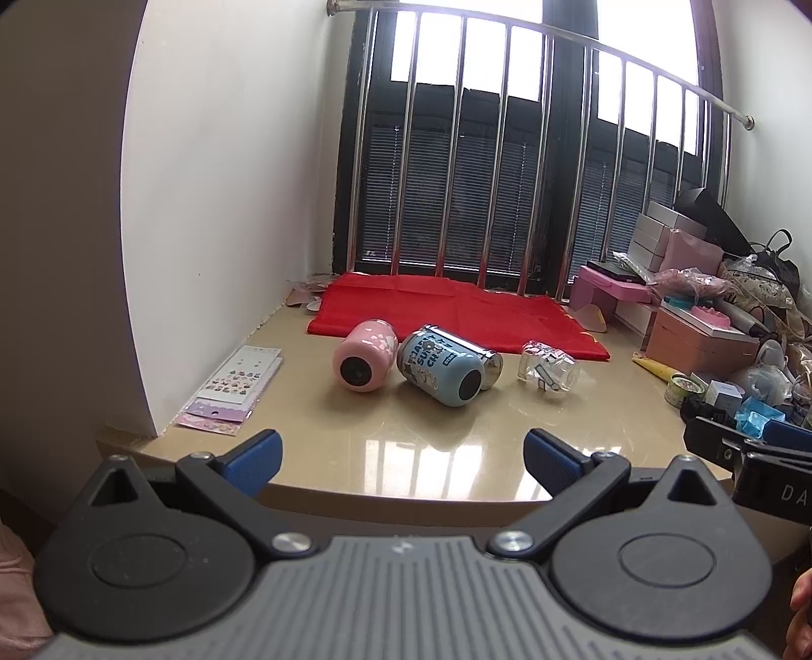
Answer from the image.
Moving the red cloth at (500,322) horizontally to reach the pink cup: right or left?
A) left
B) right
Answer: A)
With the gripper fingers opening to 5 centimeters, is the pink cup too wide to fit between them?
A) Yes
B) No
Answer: A)
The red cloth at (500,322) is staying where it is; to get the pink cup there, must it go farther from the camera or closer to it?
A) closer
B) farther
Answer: B)
